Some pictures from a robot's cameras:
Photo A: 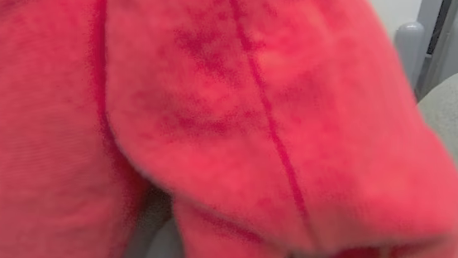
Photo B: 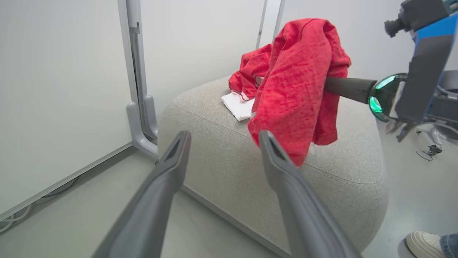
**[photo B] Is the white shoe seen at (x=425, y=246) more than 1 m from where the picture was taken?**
no

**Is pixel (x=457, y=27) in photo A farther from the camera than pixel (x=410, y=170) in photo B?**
no

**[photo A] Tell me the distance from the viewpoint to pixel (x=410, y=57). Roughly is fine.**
0.64 m

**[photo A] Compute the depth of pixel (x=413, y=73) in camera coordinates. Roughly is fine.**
0.66 m

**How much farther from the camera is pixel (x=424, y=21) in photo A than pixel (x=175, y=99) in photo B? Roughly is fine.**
0.09 m

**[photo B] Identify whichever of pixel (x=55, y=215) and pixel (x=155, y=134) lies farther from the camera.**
pixel (x=155, y=134)

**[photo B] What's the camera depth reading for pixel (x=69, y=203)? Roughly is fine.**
0.56 m

